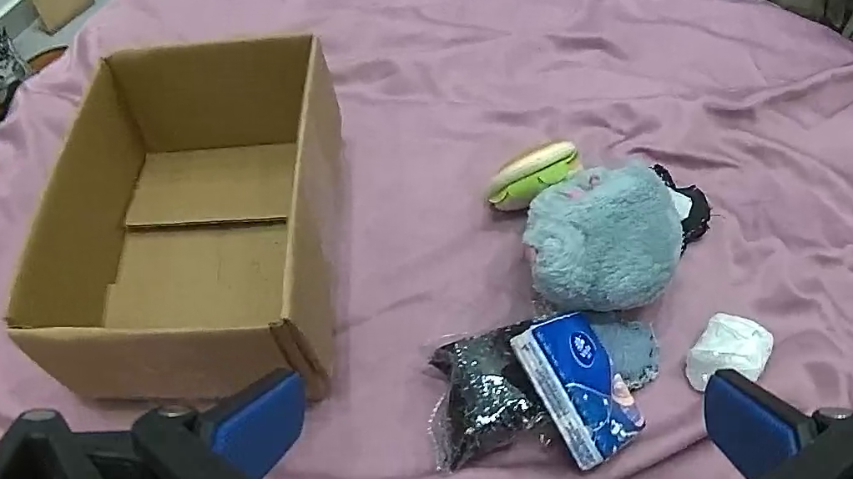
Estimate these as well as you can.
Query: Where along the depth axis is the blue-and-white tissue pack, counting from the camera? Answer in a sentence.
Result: The camera is separated from the blue-and-white tissue pack by 27.3 centimeters.
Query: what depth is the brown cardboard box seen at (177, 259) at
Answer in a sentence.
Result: The estimated depth of the brown cardboard box seen at (177, 259) from the camera is 34.6 centimeters.
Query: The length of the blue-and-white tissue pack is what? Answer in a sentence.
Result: The true length of the blue-and-white tissue pack, not its pixel size, is 6.9 centimeters.
